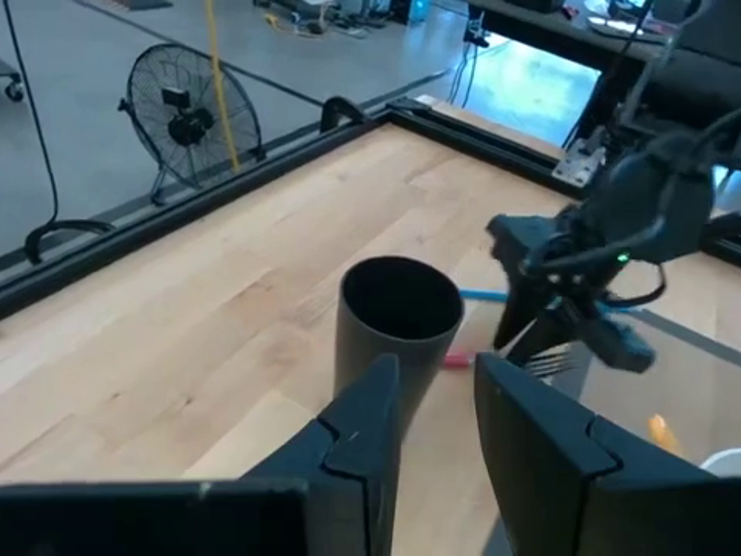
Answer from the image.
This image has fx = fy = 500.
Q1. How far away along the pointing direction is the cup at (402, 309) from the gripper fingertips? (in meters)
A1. 0.22

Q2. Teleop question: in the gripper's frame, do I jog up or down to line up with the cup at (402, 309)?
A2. down

